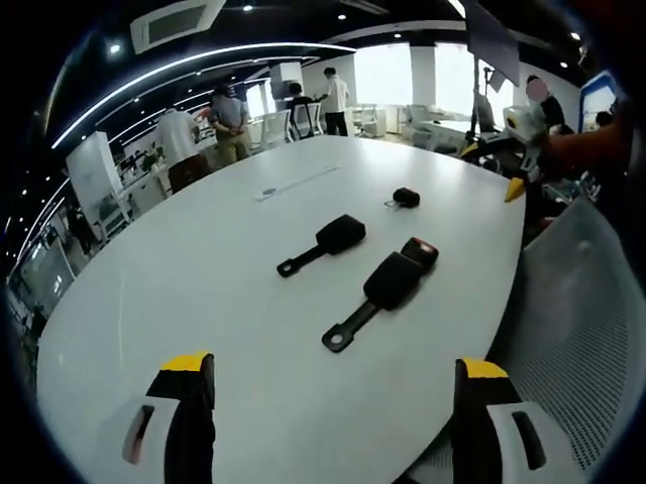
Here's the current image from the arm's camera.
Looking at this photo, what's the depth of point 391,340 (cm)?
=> 22.8 cm.
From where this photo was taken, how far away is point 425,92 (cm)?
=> 316.6 cm.
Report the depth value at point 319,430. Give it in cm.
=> 16.0 cm.
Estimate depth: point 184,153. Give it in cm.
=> 191.2 cm.
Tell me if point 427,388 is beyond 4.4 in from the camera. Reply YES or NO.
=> YES.
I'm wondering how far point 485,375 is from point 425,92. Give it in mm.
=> 5015 mm.
